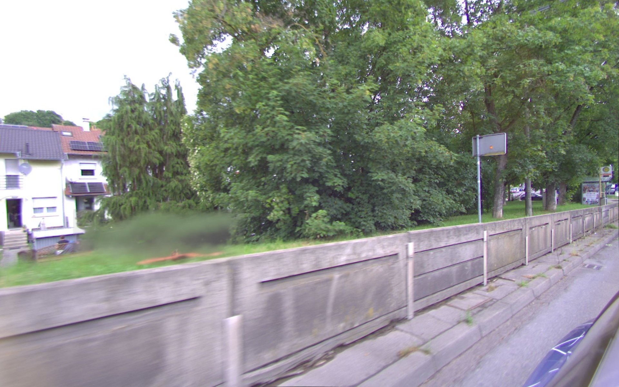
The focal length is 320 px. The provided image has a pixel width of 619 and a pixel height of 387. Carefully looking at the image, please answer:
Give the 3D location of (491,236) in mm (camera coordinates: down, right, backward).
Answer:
(695, 2903, -4999)

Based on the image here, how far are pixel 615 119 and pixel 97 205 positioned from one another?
2800cm

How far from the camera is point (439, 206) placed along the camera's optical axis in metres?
11.0

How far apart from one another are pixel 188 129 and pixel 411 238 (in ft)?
32.0

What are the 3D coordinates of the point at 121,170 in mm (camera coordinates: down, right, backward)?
(-944, -9343, -16211)

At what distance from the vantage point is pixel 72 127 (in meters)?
29.9

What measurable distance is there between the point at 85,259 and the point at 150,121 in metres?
7.46

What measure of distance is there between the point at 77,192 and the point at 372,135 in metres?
26.2

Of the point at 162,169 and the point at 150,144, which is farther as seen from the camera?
the point at 162,169

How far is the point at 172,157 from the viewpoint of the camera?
18690 mm

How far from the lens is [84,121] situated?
3012 centimetres

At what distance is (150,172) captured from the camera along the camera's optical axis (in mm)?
18873

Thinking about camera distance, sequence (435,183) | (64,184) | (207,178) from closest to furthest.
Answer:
(207,178) < (435,183) < (64,184)

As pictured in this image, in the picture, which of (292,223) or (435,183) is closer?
(292,223)

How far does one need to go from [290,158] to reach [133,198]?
12714 mm

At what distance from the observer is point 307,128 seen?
25.8 feet

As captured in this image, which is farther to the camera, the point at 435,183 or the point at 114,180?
the point at 114,180

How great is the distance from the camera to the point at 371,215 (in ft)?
27.8

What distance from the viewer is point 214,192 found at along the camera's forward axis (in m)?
11.9

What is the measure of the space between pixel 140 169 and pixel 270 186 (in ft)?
38.7

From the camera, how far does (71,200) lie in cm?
2528

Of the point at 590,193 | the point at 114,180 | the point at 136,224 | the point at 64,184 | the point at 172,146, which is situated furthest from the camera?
the point at 590,193

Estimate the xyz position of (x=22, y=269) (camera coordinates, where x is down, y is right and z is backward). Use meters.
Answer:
(3.25, -12.09, -13.66)
